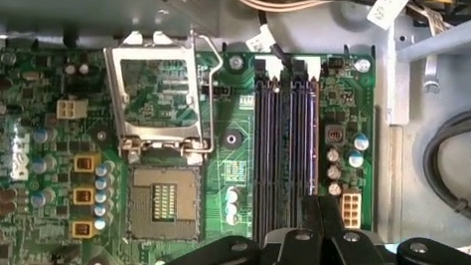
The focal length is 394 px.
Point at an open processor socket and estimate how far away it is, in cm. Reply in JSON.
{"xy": [161, 191], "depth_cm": 22.3}
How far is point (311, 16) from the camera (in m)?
0.235
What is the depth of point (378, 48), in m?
0.234
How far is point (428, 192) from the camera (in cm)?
23.7
